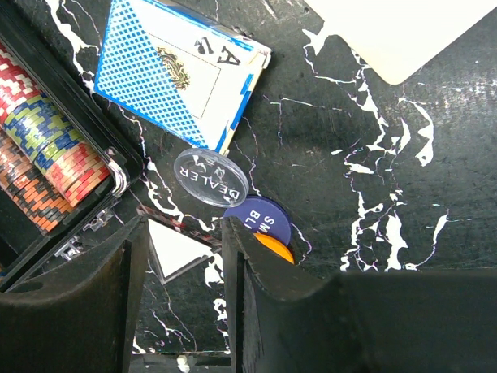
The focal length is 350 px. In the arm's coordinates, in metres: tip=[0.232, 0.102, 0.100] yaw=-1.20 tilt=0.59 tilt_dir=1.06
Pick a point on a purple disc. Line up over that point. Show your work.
Purple disc: pixel (259, 212)
Spot straight below the gripper: (235, 162)
Error right in the picture ≈ 0.015 m
Error up in the picture ≈ -0.037 m
Picture right, in the arm's axes = (cos(yaw), sin(yaw)) = (cos(-1.20), sin(-1.20)) = (0.362, -0.932)
Picture up, in the arm's axes = (-sin(yaw), cos(yaw)) = (0.932, 0.362)
Move = error right * picture right + error up * picture up = 0.015 * (0.362, -0.932) + (-0.037) * (0.932, 0.362) = (-0.029, -0.027) m
Target = tip + move = (0.232, 0.102) + (-0.029, -0.027) = (0.203, 0.075) m
Distance to move = sqrt((-0.029)^2 + (-0.027)^2) = 0.040 m
Already lined up (within 0.02 m)? 0.040 >= 0.02, so no
